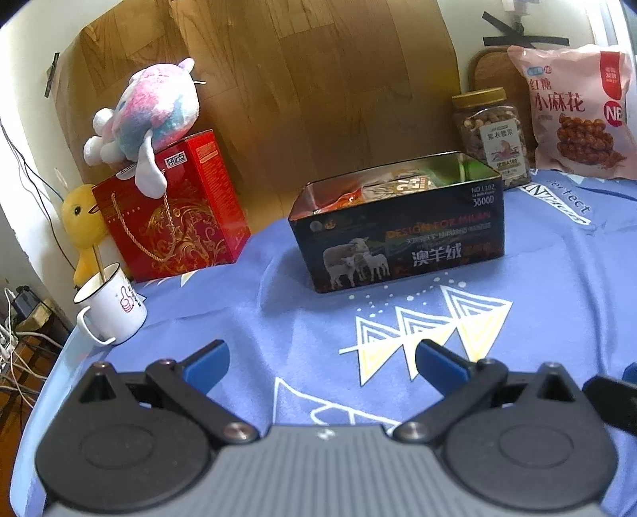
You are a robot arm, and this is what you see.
- range to the yellow duck at (82,227): 36.9 centimetres.
- range to the black open tin box at (402,239): 25.9 centimetres.
- range to the red gift box at (175,211): 37.9 centimetres.
- range to the white mug at (114,304): 30.8 centimetres.
